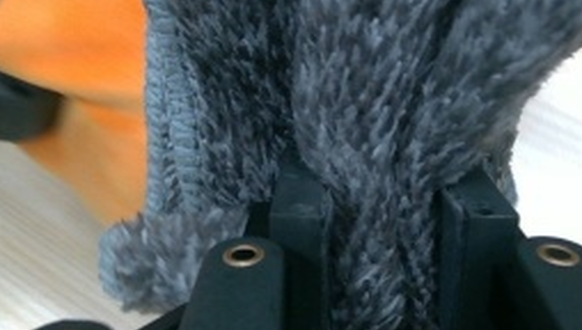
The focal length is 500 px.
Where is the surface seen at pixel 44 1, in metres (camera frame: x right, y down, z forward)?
(-0.051, -0.034, 0.107)

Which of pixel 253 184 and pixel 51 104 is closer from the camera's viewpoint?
pixel 253 184

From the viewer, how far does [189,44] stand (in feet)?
0.268

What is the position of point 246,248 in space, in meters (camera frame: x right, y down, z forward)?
(-0.006, 0.012, 0.072)

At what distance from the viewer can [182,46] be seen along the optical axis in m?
0.084

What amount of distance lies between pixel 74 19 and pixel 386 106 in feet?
0.246

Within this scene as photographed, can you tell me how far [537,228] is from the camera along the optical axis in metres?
0.180

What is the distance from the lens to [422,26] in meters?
0.068

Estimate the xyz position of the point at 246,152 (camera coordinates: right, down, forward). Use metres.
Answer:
(-0.008, -0.002, 0.089)

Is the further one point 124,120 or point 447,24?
point 124,120

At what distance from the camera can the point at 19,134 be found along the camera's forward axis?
0.130 meters

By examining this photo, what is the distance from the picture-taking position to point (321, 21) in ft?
0.234

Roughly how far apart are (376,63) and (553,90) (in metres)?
0.166

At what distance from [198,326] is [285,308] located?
10mm

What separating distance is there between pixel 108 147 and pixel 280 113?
0.048 m

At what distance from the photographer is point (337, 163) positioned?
78 mm

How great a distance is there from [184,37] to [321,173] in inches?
1.23

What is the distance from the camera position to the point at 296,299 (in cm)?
7.5

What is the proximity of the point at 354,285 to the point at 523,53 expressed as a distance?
0.143 ft

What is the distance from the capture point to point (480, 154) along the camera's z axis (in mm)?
79

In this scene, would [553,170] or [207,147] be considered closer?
[207,147]

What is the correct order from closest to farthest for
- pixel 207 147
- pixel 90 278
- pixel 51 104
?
1. pixel 207 147
2. pixel 51 104
3. pixel 90 278

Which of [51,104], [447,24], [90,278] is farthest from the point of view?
[90,278]
